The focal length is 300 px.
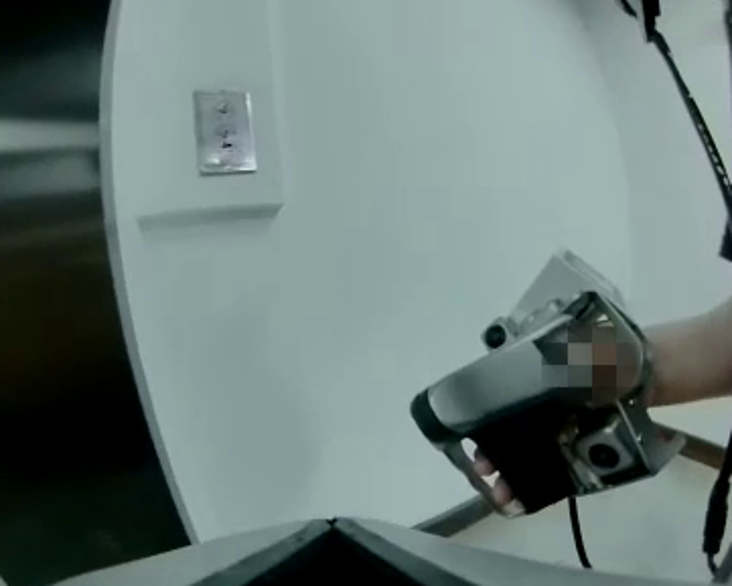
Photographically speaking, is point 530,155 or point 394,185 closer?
point 394,185

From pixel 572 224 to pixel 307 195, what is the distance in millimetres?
1385

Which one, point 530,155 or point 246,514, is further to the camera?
point 530,155

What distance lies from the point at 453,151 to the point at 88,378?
120.4 cm

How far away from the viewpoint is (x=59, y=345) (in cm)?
30.0

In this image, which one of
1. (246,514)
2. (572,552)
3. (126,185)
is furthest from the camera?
(572,552)

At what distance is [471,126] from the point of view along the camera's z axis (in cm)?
113.4

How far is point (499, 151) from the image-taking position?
1.21 metres

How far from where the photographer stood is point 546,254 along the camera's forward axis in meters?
1.38

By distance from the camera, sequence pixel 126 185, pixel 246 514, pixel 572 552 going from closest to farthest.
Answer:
pixel 126 185
pixel 246 514
pixel 572 552

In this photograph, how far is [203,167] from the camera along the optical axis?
0.70 m

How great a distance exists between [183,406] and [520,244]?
54.03 inches

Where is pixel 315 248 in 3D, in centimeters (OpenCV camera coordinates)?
(-13.8, -12.5, 85.3)

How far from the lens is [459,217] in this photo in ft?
3.62

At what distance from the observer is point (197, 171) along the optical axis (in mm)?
698

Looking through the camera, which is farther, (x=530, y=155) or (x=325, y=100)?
(x=530, y=155)

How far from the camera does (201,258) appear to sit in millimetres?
711

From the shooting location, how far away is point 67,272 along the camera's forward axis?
316 mm

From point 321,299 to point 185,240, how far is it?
0.39 meters

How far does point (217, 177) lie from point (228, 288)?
0.929 ft

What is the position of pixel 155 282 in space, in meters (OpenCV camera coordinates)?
(-0.505, -0.047, 0.655)

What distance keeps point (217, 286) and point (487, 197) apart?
100.6cm

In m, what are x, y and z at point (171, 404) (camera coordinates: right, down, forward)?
(-0.507, 0.270, 0.660)
